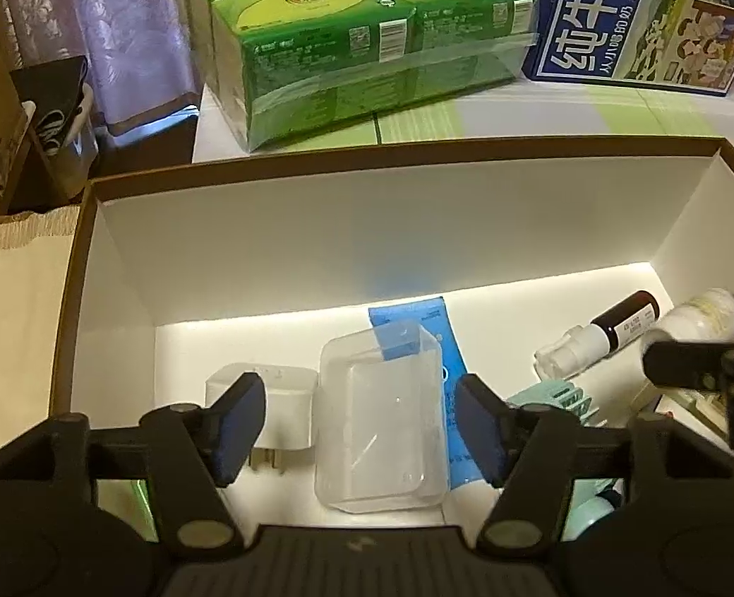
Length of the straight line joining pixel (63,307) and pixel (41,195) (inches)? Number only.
42.9
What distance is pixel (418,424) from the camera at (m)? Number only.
0.258
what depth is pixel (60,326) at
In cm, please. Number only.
16.1
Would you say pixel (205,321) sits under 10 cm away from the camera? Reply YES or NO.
NO
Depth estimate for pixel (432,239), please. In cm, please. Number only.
27.0
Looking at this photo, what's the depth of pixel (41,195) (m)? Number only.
1.021
